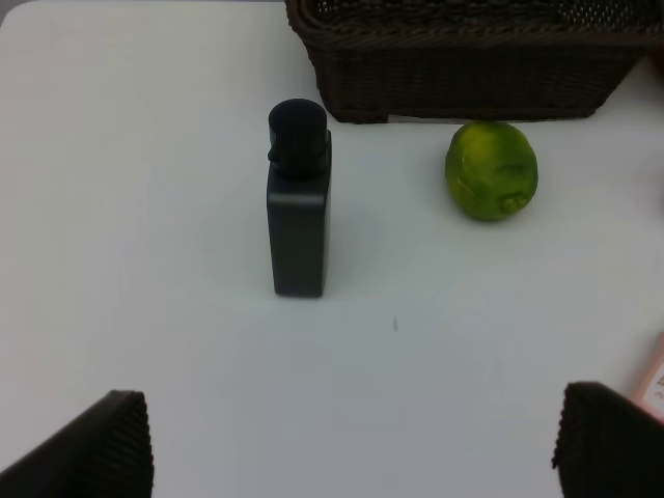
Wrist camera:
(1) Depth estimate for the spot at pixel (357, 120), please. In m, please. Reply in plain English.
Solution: The depth of the spot at pixel (357, 120) is 0.535 m.
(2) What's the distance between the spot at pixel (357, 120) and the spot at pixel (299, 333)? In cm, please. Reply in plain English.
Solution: A string stretched from the spot at pixel (357, 120) to the spot at pixel (299, 333) would measure 20.6 cm.
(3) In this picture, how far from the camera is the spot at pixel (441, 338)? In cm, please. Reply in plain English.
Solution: The depth of the spot at pixel (441, 338) is 42.0 cm.
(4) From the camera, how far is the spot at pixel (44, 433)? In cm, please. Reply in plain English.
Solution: From where the picture was taken, the spot at pixel (44, 433) is about 37.0 cm away.
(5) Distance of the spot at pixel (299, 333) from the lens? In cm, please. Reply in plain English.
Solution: The range from the camera to the spot at pixel (299, 333) is 41.8 cm.
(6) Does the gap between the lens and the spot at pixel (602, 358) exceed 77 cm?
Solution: No.
